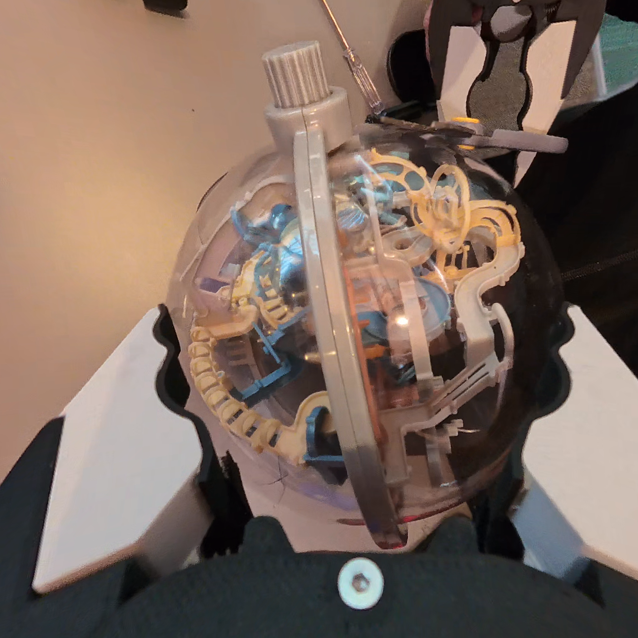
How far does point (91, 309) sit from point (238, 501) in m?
0.17

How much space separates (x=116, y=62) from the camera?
249mm

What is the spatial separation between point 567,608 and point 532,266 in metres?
0.11

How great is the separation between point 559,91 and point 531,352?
207mm

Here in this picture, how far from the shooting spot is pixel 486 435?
11.6cm

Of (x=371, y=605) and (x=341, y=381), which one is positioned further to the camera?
(x=341, y=381)

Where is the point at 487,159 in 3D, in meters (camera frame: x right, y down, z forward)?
(0.148, -0.139, 0.307)

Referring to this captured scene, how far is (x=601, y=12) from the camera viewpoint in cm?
19.7

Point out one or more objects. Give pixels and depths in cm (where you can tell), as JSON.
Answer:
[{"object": "pale counter", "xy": [69, 176], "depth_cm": 24.5}, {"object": "clear maze ball", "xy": [364, 318]}]

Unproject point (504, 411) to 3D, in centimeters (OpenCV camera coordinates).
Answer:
(6.4, 3.2, 11.7)

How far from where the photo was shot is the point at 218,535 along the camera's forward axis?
7.63 inches

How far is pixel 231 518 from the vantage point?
254 millimetres

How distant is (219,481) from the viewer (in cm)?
7.7

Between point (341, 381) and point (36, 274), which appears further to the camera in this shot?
point (36, 274)

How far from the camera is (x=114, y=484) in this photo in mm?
70

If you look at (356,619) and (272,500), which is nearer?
(356,619)

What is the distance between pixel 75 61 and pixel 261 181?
196 millimetres

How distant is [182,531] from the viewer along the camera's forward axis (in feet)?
0.22
